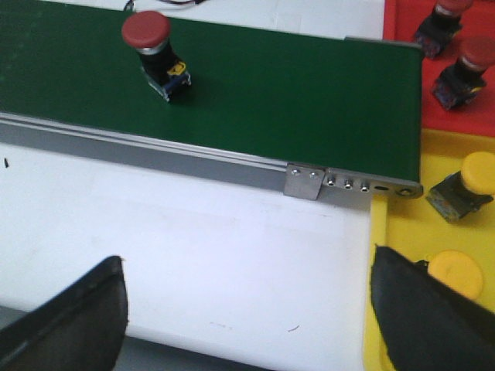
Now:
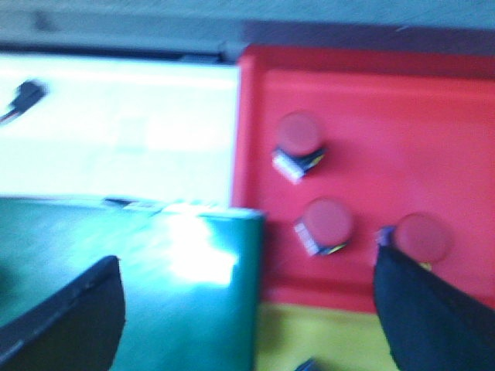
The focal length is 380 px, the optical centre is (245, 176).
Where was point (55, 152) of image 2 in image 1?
hidden
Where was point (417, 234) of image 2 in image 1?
out of view
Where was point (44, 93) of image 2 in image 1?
out of view
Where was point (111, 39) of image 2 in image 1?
out of view
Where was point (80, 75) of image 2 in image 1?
out of view
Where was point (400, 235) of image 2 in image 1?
out of view
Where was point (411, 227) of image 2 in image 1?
out of view
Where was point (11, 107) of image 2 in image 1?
out of view
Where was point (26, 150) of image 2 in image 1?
hidden
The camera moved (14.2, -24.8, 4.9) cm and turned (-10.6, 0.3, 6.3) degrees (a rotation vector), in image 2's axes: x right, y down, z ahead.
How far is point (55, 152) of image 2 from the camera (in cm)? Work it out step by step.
In image 1: hidden, so can't triangulate
Estimated depth ≈ 39.8 cm
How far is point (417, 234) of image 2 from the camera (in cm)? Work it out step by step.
In image 1: out of view, so can't triangulate
Estimated depth ≈ 27.8 cm
